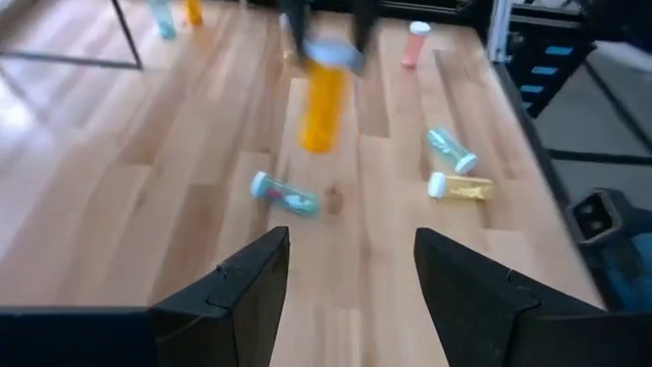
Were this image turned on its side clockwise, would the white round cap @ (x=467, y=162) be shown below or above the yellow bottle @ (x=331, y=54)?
Below
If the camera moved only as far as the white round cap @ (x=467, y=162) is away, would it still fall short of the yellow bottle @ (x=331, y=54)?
No
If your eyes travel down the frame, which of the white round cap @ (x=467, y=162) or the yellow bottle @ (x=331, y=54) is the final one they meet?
The white round cap
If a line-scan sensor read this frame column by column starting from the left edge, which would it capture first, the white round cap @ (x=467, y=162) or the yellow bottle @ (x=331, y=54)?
The yellow bottle
